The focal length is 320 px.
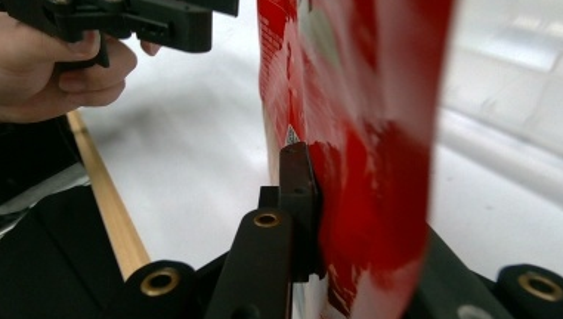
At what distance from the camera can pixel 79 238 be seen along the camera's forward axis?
0.299 metres

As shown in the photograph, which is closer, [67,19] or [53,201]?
[67,19]

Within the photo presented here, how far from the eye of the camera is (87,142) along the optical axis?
0.970 ft

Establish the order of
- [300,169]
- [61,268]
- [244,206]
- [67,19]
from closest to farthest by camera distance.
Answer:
[300,169] → [67,19] → [244,206] → [61,268]

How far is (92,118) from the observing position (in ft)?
1.052

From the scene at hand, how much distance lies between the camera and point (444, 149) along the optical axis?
20.2 cm

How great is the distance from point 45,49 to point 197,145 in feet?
0.373

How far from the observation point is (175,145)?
0.265 m

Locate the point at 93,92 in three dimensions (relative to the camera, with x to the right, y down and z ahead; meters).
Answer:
(-0.136, -0.049, 0.234)

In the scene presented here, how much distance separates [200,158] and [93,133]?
12.8cm

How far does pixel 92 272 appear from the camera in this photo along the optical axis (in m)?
0.276

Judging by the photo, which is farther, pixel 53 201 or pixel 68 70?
pixel 53 201

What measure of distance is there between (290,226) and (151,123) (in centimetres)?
25.6

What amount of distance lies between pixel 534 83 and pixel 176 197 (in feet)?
0.726

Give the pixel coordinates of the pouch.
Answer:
(359,129)

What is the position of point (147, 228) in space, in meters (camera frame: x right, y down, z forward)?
(-0.088, 0.045, 0.213)

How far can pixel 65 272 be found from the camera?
0.916 ft

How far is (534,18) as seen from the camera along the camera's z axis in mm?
252
